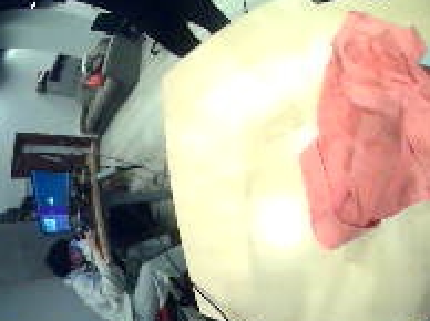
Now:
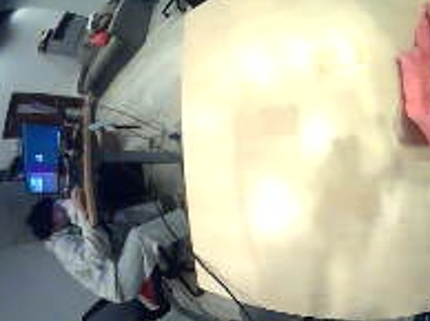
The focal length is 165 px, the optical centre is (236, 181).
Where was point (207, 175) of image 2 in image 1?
[195, 227]
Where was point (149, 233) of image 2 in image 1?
[159, 267]
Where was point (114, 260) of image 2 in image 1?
[129, 292]
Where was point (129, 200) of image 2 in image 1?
[140, 236]
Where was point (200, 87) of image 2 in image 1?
[182, 153]
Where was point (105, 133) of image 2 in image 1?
[111, 171]
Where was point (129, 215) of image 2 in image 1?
[141, 251]
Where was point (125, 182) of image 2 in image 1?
[134, 217]
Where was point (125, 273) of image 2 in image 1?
[140, 304]
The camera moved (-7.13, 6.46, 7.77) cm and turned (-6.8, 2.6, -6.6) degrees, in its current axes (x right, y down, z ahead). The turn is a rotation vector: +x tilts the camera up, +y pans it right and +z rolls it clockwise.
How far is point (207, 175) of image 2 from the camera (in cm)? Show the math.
Match in image 1: (195, 227)
Lens distortion: small
Without the rotation = (195, 227) rotated by (6.8, -2.6, 6.6) degrees = (184, 202)
Disparity in y = 202 - 175 = 27 px
Pixels from centre = 202 - 181 = 21 px
Depth = (focal length * move down - pixels from centre * move ahead) / disparity = (165 * 6.46 - 21 * 7.77) / 27 = (1065.9 - 163.17) / 27 = 902.73 / 27 = 33.4 cm
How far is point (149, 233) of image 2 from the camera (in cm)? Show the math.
Match in image 1: (159, 267)
Lens distortion: too large to triangulate
Depth ≈ 90.5 cm
